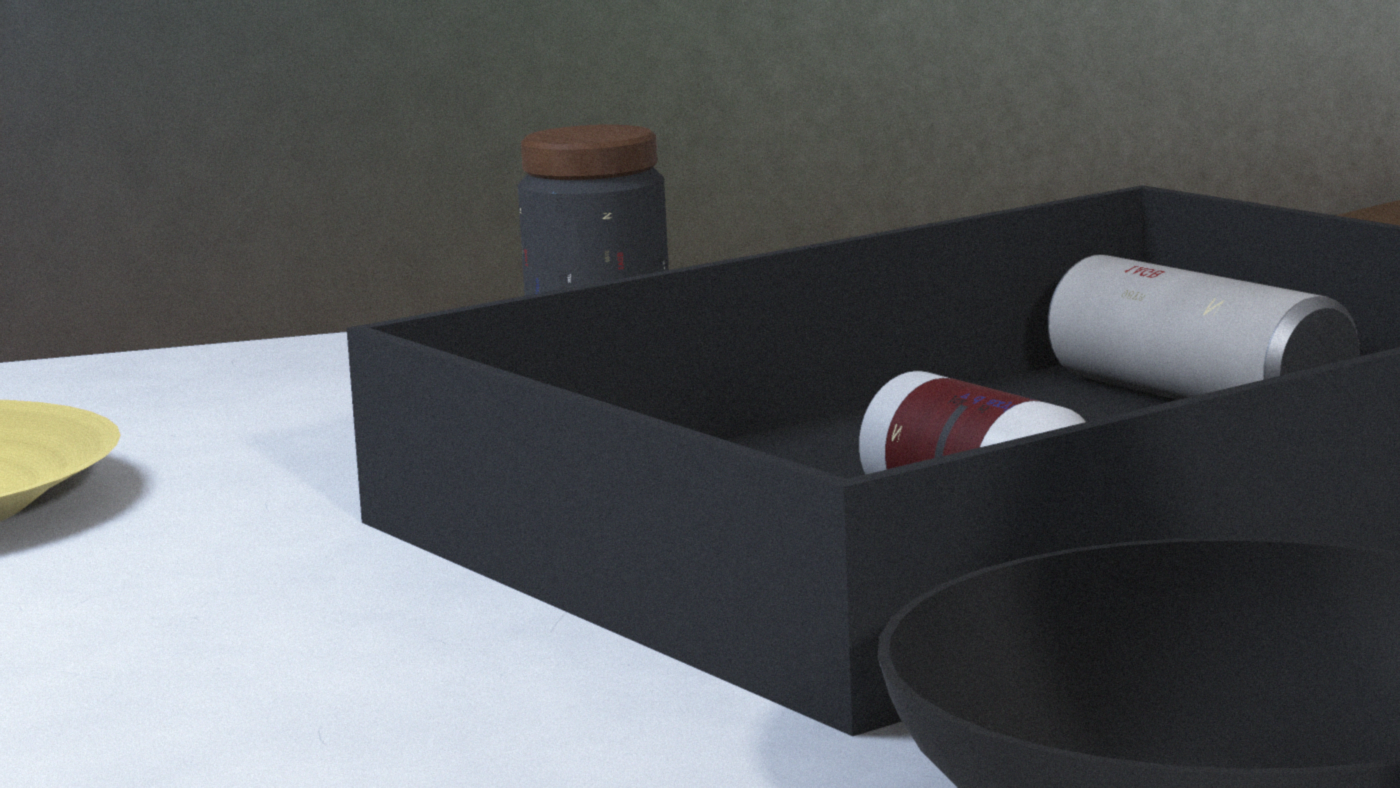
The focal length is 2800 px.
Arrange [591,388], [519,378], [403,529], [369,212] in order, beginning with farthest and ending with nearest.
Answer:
[369,212] > [591,388] > [403,529] > [519,378]

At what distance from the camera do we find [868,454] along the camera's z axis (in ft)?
3.332

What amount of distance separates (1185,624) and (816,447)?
0.327 metres

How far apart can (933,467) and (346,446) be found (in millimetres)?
414

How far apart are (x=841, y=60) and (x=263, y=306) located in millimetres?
1137

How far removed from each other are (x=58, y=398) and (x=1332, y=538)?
2.019ft

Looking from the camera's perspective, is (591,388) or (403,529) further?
(591,388)

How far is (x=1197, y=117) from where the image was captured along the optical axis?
5.149 metres

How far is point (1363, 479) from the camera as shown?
919 millimetres

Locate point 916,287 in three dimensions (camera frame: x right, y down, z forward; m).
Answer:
(0.091, -0.045, 1.180)

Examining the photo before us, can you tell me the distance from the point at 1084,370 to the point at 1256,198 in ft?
13.850

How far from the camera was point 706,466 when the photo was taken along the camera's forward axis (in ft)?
2.788

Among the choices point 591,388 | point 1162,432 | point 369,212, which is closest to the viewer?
point 1162,432

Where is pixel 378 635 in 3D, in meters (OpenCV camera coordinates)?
(-0.106, 0.079, 0.921)

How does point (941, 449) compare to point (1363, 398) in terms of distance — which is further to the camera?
point (941, 449)

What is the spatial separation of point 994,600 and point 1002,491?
0.048 m

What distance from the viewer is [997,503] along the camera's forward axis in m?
0.828

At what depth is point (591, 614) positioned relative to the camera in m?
0.922

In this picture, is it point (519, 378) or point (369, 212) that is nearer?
point (519, 378)

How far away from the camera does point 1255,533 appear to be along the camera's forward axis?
0.894 metres

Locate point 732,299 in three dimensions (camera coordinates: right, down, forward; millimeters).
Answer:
(13, -38, 1126)

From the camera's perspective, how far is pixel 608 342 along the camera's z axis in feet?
3.592

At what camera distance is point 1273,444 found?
89.1cm
